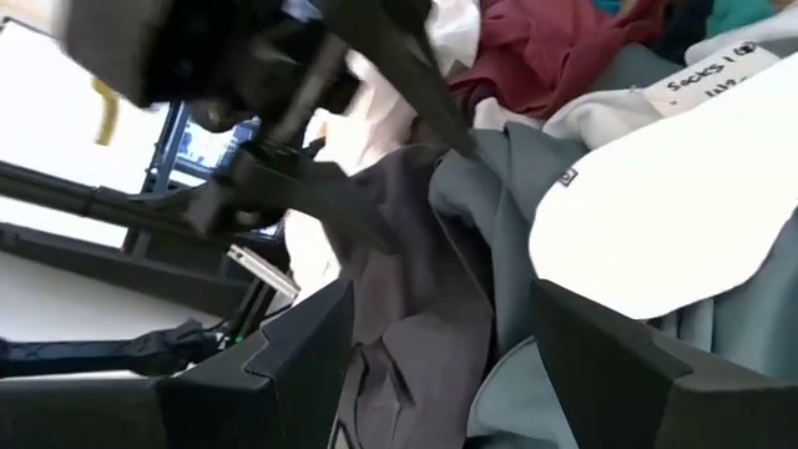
In the frame, is the white garment @ (655, 232) right or left of the jaws? -> Right
Which object has the larger distance to the gripper's fingertips, the paper label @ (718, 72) or the white cloth @ (774, 29)? -> The white cloth
In the direction the gripper is pointing, would moving 2.6 cm leave the fingertips short of the white garment @ (655, 232)? -> Yes
Is the white cloth @ (774, 29) down or up from the white garment @ (655, 232) as it appears in the image? -> Up
